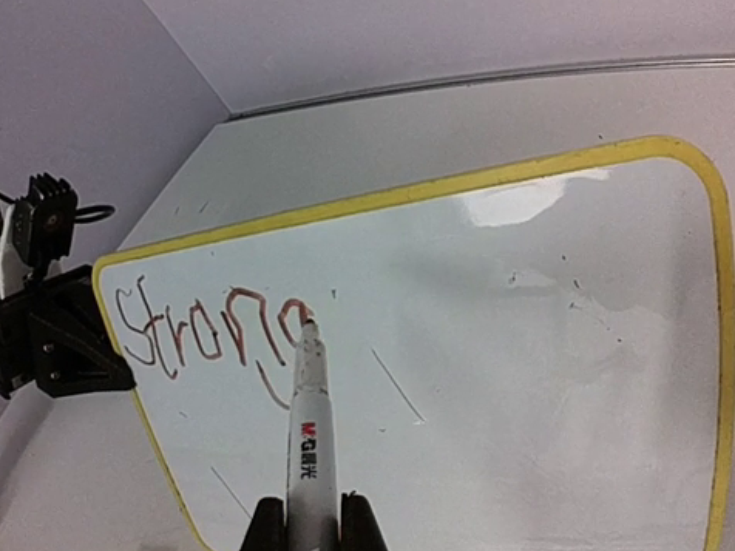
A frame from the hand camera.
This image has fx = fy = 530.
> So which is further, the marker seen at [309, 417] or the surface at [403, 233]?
surface at [403, 233]
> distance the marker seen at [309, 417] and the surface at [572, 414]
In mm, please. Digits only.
101
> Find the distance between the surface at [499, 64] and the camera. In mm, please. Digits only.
589
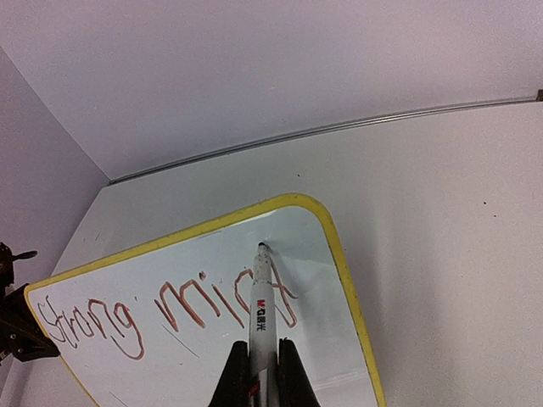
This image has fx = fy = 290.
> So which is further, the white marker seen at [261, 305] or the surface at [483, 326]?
surface at [483, 326]
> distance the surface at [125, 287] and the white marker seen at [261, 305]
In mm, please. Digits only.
116
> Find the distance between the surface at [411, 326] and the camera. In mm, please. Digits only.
244
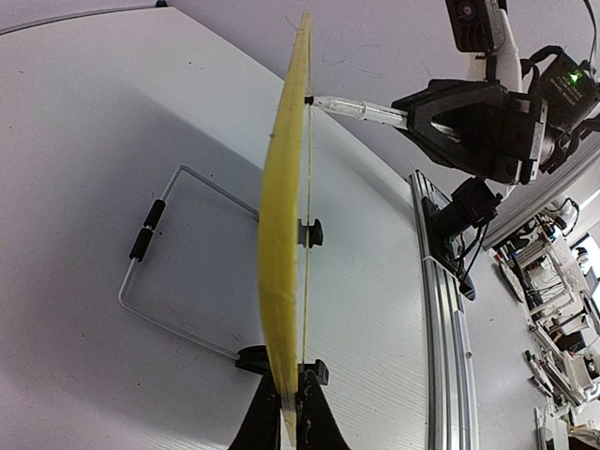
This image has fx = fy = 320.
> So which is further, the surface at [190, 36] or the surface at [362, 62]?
surface at [362, 62]
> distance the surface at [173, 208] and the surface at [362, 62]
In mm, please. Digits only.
547
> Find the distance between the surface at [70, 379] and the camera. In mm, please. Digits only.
146
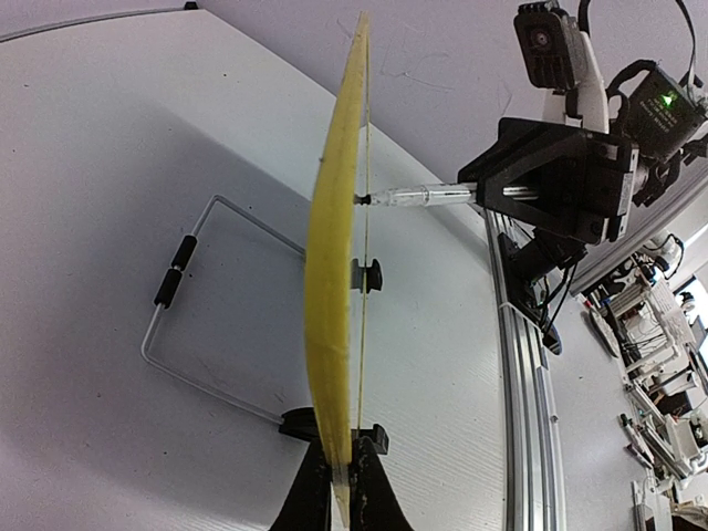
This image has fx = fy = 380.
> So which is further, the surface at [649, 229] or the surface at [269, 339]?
surface at [649, 229]
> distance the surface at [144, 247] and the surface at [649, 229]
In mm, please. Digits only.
899
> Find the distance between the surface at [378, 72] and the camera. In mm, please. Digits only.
649
